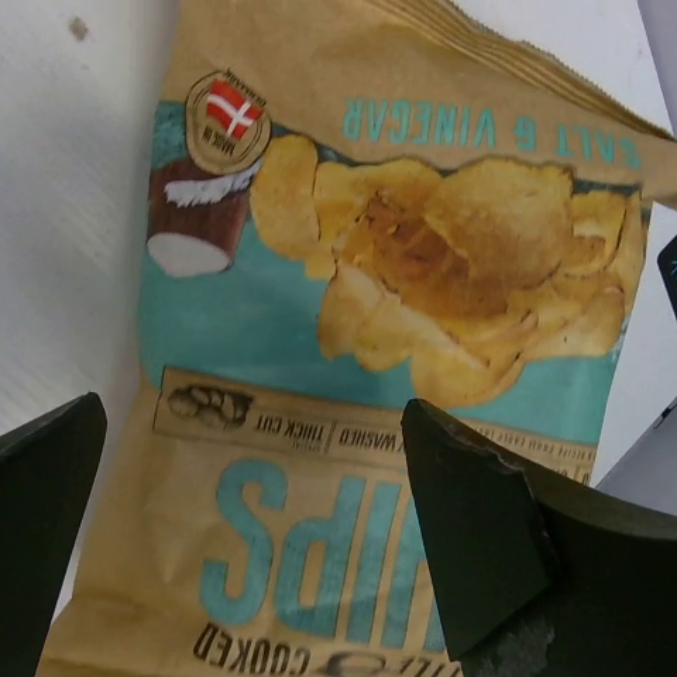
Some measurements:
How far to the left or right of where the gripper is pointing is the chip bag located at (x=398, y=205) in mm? The off-center distance of the chip bag from the gripper centerline is 42 mm right.
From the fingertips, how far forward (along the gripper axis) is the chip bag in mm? Depth-wise, along the approach, the chip bag lies in front of the fingers by 54 mm.
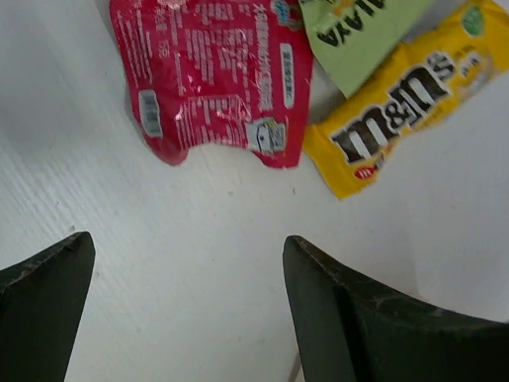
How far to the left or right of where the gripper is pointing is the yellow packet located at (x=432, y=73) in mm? The off-center distance of the yellow packet located at (x=432, y=73) from the gripper centerline is 136 mm right.
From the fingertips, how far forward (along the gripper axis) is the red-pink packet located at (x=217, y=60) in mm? Depth-wise, along the approach, the red-pink packet located at (x=217, y=60) lies in front of the fingers by 85 mm.
